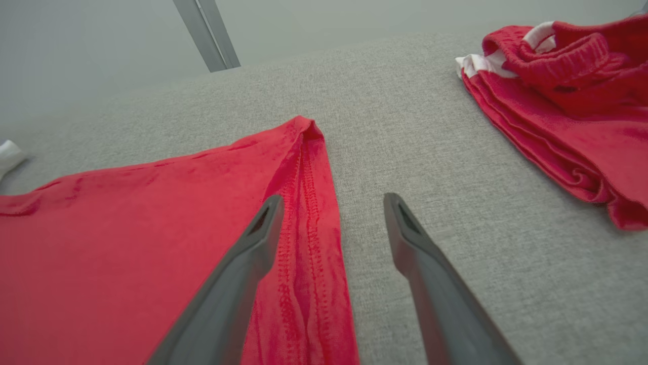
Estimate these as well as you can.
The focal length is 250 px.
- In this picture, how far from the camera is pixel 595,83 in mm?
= 138
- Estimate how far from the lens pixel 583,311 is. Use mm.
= 101
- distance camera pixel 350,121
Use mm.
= 190
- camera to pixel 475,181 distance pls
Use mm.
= 144
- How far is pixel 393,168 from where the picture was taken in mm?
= 157
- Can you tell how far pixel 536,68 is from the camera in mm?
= 148
